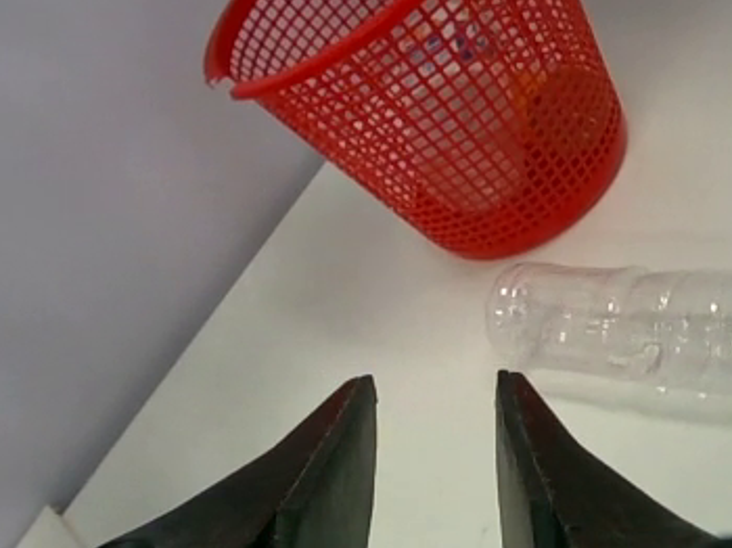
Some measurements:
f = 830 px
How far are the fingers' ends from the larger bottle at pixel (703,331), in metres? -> 0.325 m
